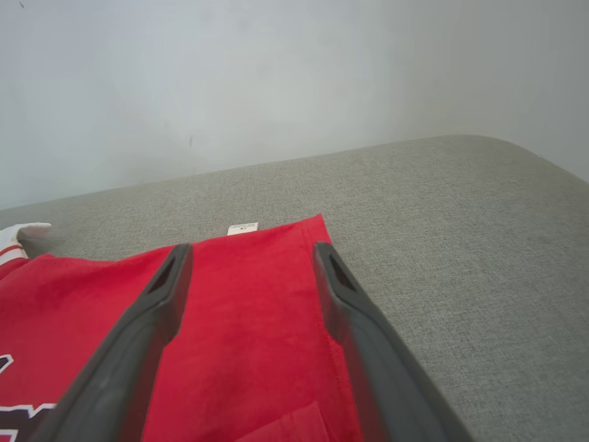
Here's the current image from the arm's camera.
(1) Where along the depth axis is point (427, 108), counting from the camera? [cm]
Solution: 52.7 centimetres, roughly.
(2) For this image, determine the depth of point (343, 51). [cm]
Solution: Around 46.9 centimetres.
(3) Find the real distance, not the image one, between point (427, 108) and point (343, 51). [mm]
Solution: 171 millimetres
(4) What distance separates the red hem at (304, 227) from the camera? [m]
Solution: That's 0.235 metres.
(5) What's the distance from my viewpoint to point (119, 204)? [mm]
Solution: Looks like 310 millimetres.
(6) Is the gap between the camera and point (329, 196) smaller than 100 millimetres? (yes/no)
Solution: no
